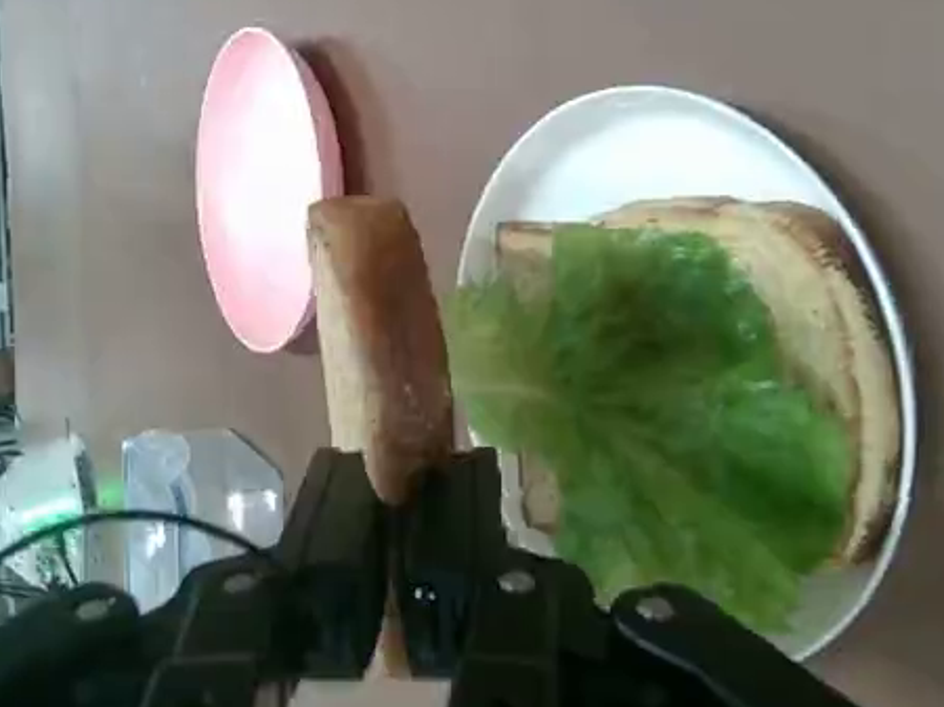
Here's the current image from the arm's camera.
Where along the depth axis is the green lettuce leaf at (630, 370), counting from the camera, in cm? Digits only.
23
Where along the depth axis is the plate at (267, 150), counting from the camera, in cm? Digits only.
52
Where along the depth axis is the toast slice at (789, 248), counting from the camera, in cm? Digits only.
21
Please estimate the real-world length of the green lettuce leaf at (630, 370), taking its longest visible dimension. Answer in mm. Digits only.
118
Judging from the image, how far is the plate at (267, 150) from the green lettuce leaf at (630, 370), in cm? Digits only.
35
